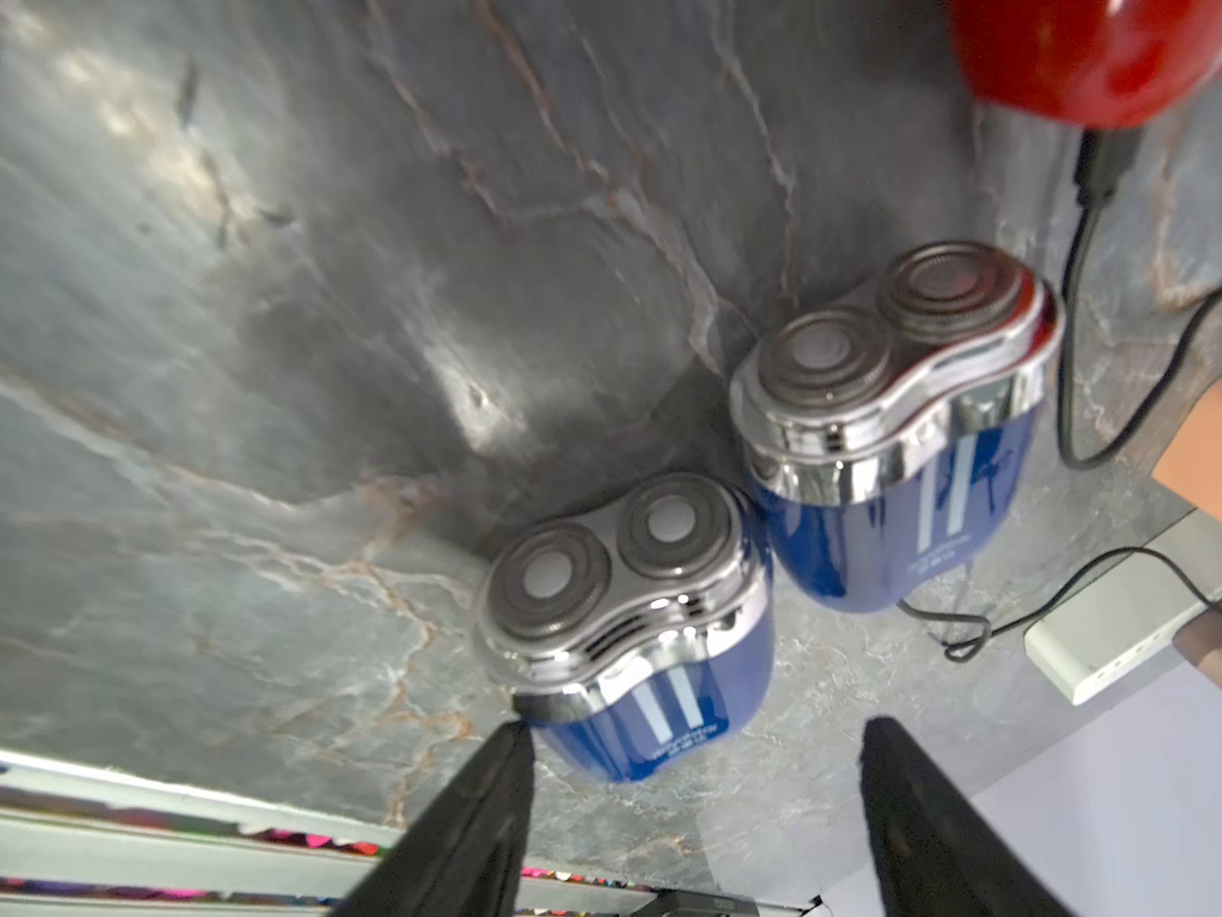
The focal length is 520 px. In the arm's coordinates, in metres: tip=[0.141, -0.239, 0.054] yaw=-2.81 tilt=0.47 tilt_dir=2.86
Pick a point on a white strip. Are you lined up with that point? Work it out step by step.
White strip: at (967, 444)
Where the gripper would land: (678, 724)
Gap right in the picture ≈ 0.053 m
Gap up in the picture ≈ 0.046 m
Picture right, in the arm's axes = (cos(yaw), sin(yaw)) = (cos(-2.81), sin(-2.81)) = (-0.946, -0.326)
Picture up, in the arm's axes = (-sin(yaw), cos(yaw)) = (0.326, -0.946)
Move = gap right × picture right + gap up × picture up = 0.053 × (-0.946, -0.326) + 0.046 × (0.326, -0.946) = (-0.035, -0.061) m
Target = tip + move = (0.141, -0.239) + (-0.035, -0.061) = (0.106, -0.300) m
Length of the move = √((-0.035)² + (-0.061)²) = 0.070 m
Lined up (within 0.02 m)? 0.070 ≥ 0.02, so no
